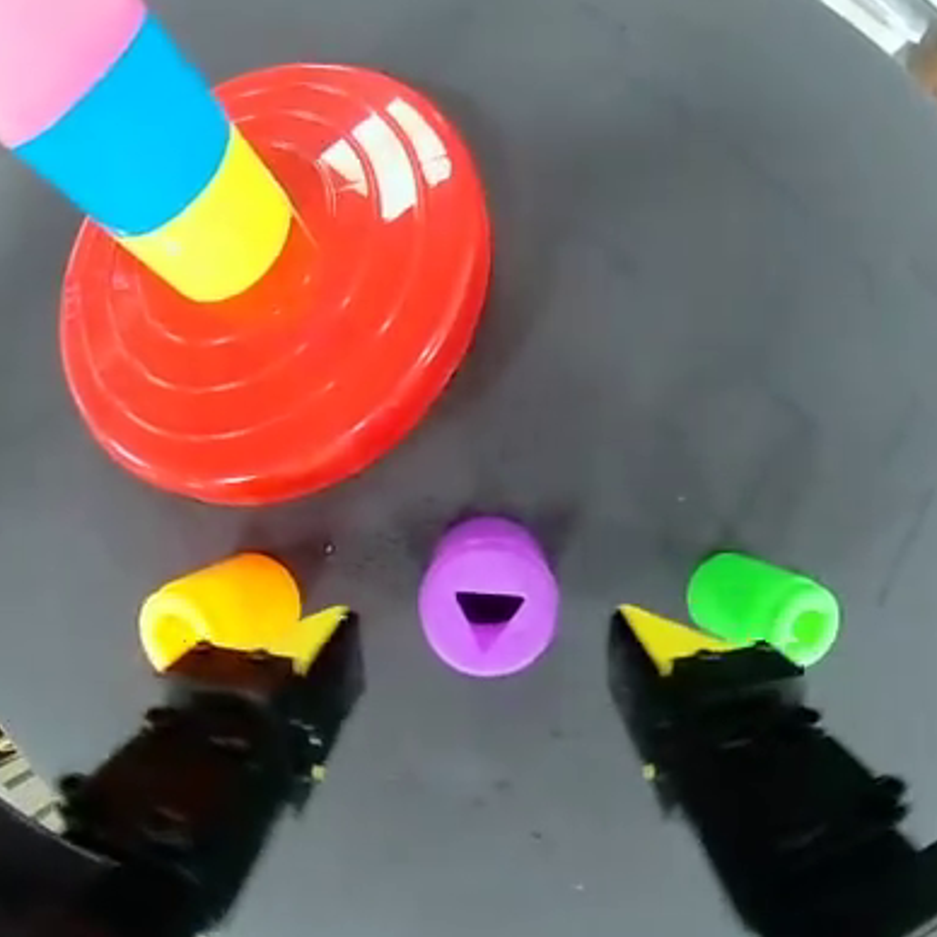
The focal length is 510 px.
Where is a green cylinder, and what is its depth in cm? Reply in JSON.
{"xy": [745, 600], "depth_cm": 12.5}
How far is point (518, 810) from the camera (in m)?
0.149
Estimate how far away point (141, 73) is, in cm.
6.1
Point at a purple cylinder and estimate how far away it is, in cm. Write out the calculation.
Position in the image: (489, 604)
Endpoints: (418, 597), (556, 597)
Size in pixels = 556 − 418 = 138 px
Actual size ≈ 3.0 cm
Distance = focal length × actual size / size in pixels = 510 × 3.0 / 138 = 11.1 cm
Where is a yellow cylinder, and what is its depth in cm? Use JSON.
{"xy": [235, 604], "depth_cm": 11.7}
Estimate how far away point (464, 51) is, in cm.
17.8
